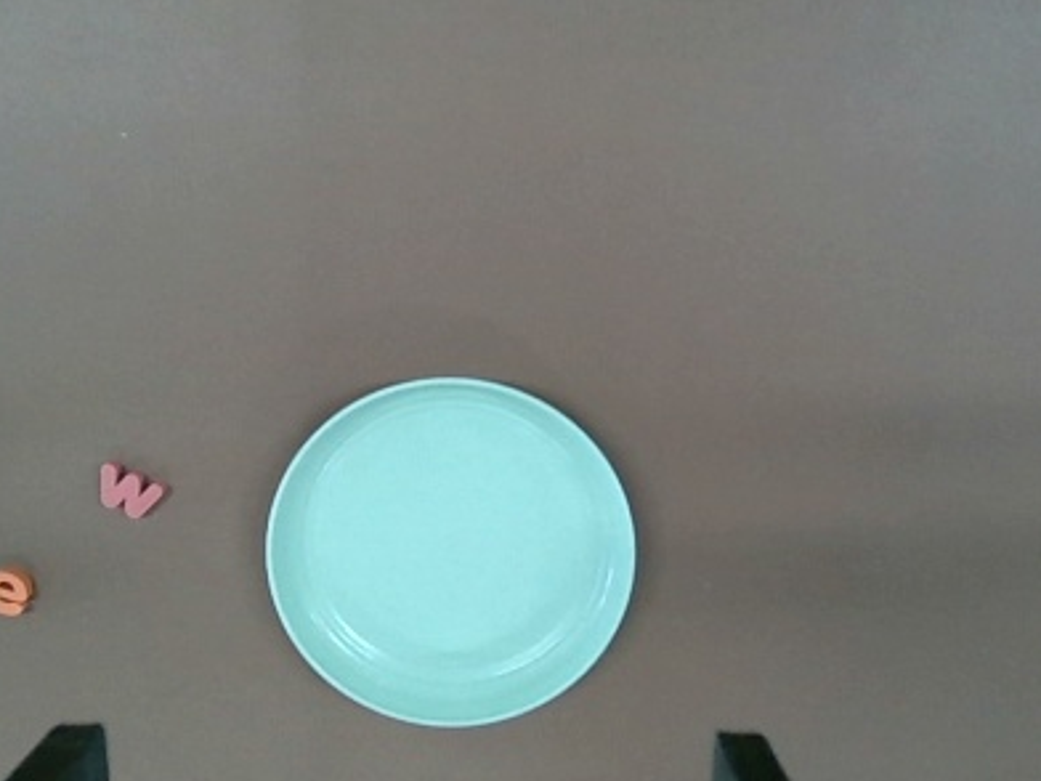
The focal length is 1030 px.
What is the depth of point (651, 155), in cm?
53.8
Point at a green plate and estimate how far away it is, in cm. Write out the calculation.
Position in the image: (455, 548)
Edge pixels: (266, 552), (636, 552)
Apparent size = 636 − 266 = 370 px
Real size ≈ 20.0 cm
Distance from the camera = focal length × real size / apparent size = 1030 × 20.0 / 370 = 55.7 cm
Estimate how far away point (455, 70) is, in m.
0.530
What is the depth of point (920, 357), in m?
0.558
